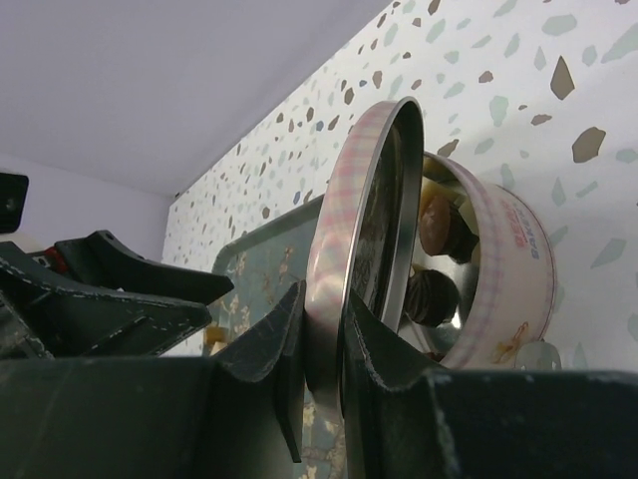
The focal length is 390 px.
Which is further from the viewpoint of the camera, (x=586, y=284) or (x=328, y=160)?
(x=328, y=160)

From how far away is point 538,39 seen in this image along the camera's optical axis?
0.234 metres

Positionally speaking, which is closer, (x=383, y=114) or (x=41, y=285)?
(x=383, y=114)

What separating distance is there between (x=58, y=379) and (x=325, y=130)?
1.323 feet

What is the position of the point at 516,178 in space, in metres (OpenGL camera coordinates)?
(0.112, 0.040, -0.229)

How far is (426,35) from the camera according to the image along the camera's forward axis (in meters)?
0.315

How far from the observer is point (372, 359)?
0.078m

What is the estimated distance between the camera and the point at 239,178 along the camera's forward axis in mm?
583

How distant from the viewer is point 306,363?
4.66 inches

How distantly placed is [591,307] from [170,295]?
0.287 meters

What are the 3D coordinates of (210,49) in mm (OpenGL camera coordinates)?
(-141, 238, -473)

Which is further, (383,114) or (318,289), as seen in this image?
(383,114)

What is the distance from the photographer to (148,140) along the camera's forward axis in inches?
27.14

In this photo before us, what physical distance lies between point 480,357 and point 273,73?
1.512 feet

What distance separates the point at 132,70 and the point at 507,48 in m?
0.469

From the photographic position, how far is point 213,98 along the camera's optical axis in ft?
1.859

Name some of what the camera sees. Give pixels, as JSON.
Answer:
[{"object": "lid", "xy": [369, 200]}]

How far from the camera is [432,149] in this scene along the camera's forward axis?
0.940 ft
